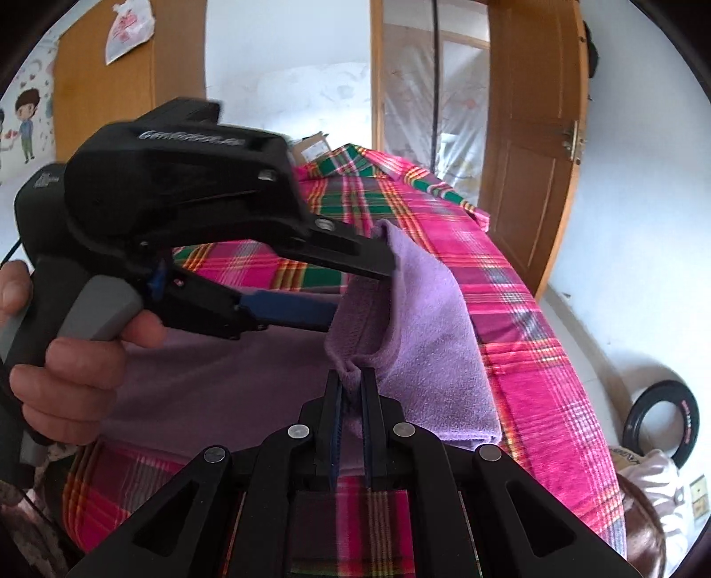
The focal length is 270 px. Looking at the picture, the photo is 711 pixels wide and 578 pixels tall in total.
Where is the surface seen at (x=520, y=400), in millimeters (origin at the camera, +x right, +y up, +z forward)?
(108, -62, 148)

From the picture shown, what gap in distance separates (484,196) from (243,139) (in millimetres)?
2027

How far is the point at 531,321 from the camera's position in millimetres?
208

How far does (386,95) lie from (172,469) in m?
1.94

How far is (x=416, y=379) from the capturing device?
0.13 metres

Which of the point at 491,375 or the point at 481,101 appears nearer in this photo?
the point at 491,375

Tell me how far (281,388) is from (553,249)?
123.9 cm

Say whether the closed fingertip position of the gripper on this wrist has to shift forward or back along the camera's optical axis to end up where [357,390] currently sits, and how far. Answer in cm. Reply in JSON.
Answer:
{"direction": "back", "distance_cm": 1.9}

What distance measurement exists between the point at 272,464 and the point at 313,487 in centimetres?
1.4

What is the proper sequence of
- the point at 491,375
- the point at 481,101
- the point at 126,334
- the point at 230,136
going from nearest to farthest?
the point at 230,136 < the point at 126,334 < the point at 491,375 < the point at 481,101

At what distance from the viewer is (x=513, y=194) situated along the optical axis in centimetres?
127.6

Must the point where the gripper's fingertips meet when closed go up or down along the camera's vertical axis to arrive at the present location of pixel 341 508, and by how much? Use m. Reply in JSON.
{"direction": "down", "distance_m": 0.062}

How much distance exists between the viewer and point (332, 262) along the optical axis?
10.8 centimetres

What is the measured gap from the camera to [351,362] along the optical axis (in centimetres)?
12.5

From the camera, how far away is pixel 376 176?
60.7 centimetres

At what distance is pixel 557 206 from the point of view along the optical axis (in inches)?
34.13

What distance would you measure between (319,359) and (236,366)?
0.06m

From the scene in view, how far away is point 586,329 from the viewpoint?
1.02m

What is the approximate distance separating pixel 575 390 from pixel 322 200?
1.476 ft

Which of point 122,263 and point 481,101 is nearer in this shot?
point 122,263

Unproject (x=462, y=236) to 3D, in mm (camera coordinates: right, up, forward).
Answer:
(146, 94, 342)

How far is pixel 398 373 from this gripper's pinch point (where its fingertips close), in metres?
0.02

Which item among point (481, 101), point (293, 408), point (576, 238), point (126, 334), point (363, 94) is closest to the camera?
point (126, 334)

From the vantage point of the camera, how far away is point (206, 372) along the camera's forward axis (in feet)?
0.53

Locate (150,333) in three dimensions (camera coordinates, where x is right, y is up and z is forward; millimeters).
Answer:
(-92, -13, 99)

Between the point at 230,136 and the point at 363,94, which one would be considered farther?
the point at 363,94

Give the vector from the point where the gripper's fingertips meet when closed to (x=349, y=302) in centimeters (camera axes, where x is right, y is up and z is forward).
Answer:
(-0.3, 3.8, 0.9)
